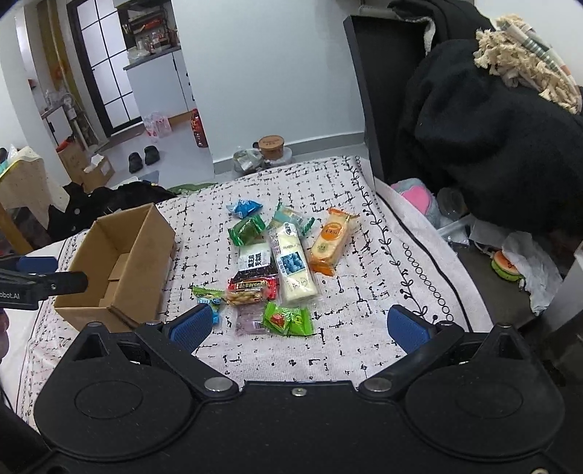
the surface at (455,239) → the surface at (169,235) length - 49.5 cm
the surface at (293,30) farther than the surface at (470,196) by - 73.0 cm
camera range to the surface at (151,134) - 220.3 cm
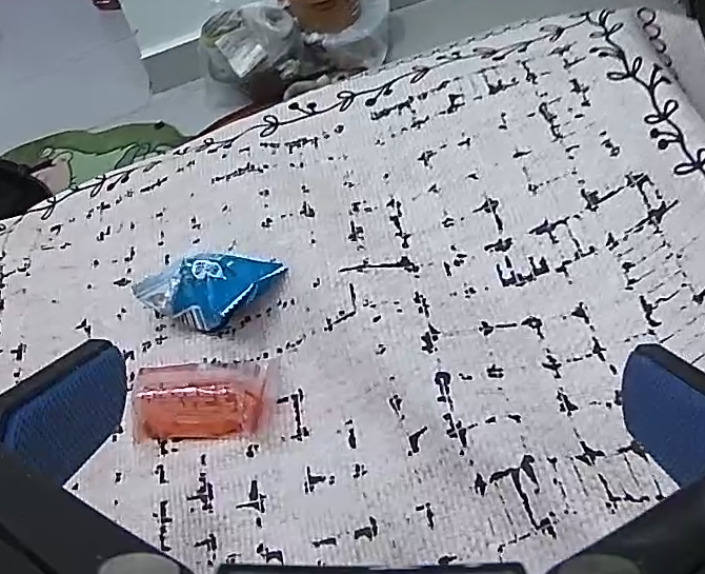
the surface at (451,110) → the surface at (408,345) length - 14.1 cm
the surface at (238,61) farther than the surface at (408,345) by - 90.7 cm
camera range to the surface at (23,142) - 144.6 cm
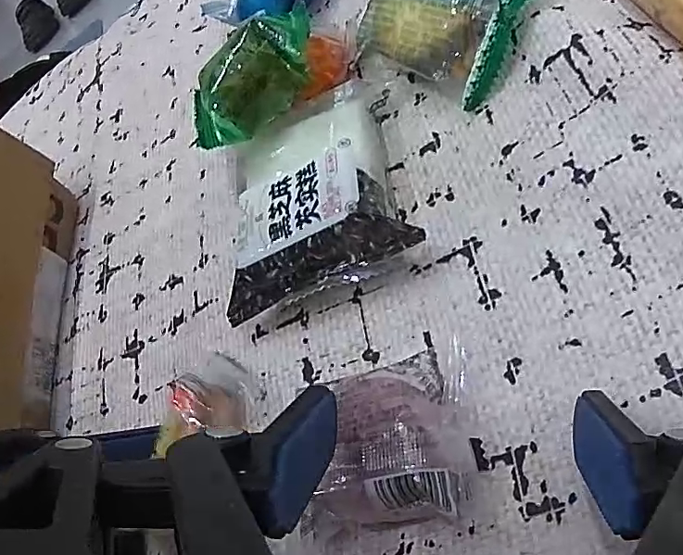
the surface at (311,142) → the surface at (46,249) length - 15.7 cm
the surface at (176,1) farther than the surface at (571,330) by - 21.8 cm
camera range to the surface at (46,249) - 31.0 cm
